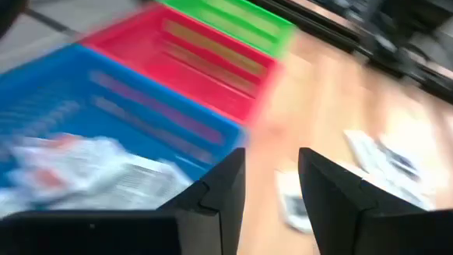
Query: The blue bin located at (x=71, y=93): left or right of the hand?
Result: Left.
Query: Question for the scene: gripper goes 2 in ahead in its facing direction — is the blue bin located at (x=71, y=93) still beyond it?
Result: Yes.
